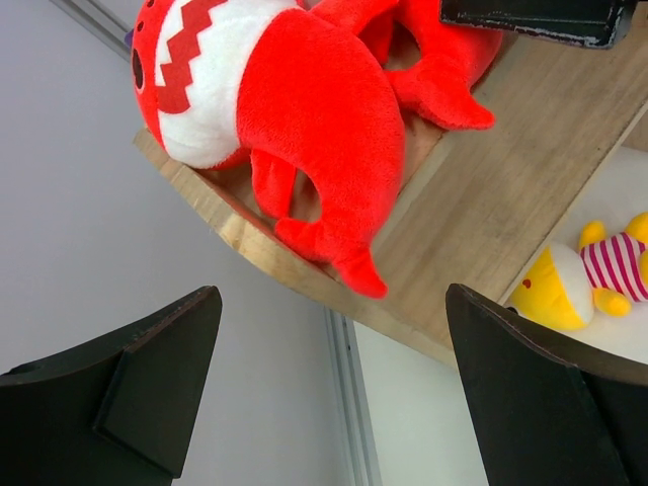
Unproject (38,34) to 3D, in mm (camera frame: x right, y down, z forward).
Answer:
(-347, -250, 469)

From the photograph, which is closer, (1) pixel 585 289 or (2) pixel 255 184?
(2) pixel 255 184

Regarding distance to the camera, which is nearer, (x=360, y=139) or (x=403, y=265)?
(x=360, y=139)

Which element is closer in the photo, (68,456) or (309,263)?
(68,456)

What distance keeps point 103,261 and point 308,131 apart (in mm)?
346

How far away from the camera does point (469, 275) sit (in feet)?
1.268

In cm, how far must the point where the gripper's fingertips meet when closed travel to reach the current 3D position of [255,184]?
9.9

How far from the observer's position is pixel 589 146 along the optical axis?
0.371 metres

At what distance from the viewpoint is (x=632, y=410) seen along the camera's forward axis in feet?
0.183

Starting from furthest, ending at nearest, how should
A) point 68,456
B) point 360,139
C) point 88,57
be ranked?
1. point 88,57
2. point 360,139
3. point 68,456

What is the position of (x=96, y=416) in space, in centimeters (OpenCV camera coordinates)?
(-4.4, 3.3, 7.4)

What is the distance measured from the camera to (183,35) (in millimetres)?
192

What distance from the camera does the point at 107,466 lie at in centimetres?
7.9

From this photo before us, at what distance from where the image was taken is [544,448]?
8.0cm

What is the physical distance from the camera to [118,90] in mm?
543

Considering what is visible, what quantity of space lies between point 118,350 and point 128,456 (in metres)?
0.023

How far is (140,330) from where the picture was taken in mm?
98

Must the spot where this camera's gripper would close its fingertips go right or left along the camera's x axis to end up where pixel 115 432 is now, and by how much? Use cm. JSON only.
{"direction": "left", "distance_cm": 4.5}

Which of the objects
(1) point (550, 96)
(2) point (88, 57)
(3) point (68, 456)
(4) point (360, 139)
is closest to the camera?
(3) point (68, 456)

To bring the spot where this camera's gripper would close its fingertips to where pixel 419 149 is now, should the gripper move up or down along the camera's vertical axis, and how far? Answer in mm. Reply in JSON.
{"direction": "up", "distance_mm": 69}

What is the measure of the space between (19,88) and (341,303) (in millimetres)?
442

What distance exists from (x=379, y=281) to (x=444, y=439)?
0.450 m

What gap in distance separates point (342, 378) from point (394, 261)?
13.09 inches

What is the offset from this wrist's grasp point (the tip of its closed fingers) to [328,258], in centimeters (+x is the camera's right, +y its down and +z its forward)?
(-0.1, -1.2, 4.3)

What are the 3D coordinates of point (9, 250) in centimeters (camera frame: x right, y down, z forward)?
(-28.9, 0.6, 35.4)

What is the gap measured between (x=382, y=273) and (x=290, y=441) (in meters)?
0.297

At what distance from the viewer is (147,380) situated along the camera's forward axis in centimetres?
9.3
